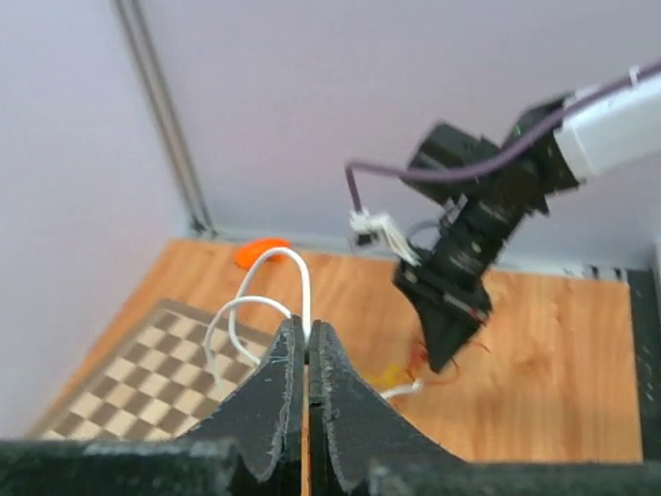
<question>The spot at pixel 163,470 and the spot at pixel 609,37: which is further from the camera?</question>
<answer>The spot at pixel 609,37.</answer>
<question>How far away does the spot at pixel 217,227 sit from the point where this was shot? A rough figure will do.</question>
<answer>Roughly 1.06 m.</answer>
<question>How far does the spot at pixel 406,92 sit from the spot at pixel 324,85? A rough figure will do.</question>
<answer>Roughly 0.12 m.</answer>
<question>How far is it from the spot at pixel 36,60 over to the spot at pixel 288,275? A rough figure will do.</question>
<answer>Roughly 0.44 m.</answer>
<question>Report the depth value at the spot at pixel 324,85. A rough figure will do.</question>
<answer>Roughly 0.83 m.</answer>
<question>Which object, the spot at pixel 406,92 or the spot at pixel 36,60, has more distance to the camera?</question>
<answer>The spot at pixel 406,92.</answer>
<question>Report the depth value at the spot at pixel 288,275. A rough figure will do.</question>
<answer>Roughly 0.90 m.</answer>
